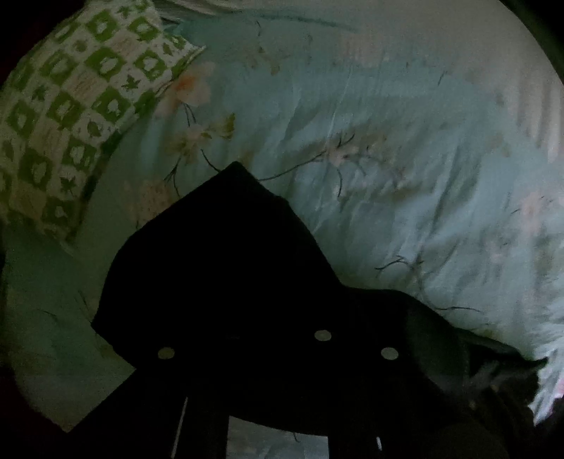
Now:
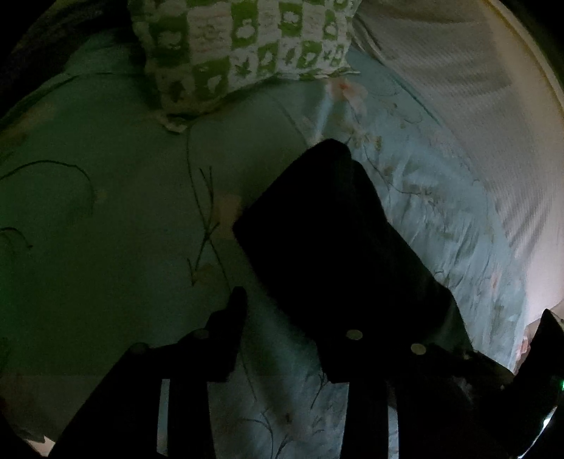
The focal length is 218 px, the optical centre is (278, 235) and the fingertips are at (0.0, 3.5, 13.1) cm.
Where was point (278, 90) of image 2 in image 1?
[115, 154]
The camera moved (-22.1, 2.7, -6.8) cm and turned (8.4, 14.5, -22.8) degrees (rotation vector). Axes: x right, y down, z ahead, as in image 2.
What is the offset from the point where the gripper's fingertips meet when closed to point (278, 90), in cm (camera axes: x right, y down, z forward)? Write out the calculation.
Same point in image 1: (115, 154)
Lens distortion: too large to triangulate
Estimated depth ~ 24.5 cm
Right of the camera ~ -0.1 cm
Down from the camera ~ -19.4 cm
From the fingertips = (right, down, depth) - fingertips = (-0.1, -19.4, 24.5) - (0.0, 3.5, 13.1) = (-0.1, -22.9, 11.4) cm
Between the fingers? no
